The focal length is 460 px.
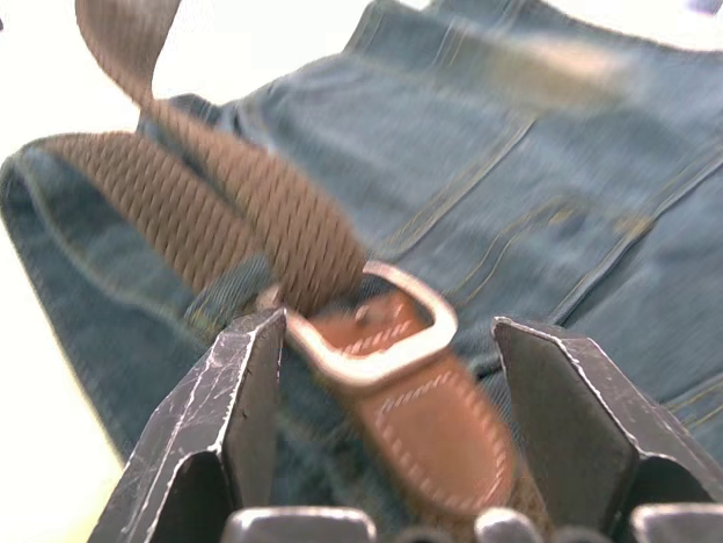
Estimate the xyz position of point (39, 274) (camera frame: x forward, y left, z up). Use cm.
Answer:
(15.9, 11.3, -0.1)

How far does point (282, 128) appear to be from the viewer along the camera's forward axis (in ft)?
0.789

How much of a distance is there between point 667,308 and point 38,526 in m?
0.203

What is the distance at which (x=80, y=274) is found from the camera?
159 millimetres

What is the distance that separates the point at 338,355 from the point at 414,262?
6.6cm

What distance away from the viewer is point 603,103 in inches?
10.72

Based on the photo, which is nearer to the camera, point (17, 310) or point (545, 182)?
point (17, 310)

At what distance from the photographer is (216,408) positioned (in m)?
0.065

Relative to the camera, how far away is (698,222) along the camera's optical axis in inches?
7.65

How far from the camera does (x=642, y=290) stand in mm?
165

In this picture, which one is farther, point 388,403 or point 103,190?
point 103,190

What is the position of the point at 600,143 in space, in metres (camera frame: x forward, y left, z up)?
(0.244, -0.129, 0.069)

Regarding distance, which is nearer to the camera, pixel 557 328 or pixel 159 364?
pixel 557 328

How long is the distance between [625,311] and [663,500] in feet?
0.372

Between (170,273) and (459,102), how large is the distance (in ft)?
0.662

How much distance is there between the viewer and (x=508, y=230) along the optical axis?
0.606 ft

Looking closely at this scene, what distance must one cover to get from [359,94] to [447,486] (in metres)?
0.233

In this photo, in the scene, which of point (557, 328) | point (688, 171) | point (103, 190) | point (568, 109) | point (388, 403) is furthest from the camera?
point (568, 109)

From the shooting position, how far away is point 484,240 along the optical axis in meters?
0.180

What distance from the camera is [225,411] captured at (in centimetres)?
6.4

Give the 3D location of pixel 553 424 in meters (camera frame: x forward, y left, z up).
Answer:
(0.080, -0.034, -0.027)

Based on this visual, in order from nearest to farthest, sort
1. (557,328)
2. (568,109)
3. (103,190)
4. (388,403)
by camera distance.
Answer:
(557,328)
(388,403)
(103,190)
(568,109)

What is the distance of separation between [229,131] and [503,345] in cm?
18.0
